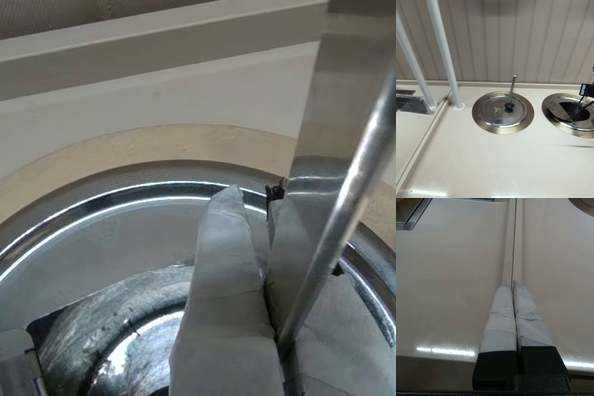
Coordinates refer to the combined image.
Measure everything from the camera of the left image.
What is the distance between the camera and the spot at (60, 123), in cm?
Roughly 27.7cm.
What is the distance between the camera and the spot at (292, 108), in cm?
Roughly 27.9cm.
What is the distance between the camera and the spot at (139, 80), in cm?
Roughly 28.7cm.
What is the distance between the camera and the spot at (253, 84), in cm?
Roughly 28.5cm.
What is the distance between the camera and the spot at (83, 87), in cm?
Roughly 28.7cm.
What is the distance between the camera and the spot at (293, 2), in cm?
Roughly 26.4cm.
